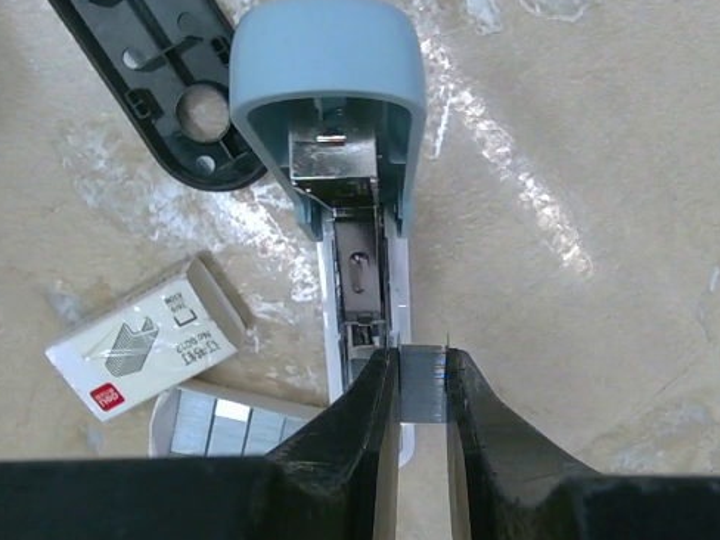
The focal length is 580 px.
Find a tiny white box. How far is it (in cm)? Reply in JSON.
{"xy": [176, 326], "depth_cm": 18.3}
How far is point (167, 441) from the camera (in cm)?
20.8
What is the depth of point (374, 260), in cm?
15.7
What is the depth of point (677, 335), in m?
0.219
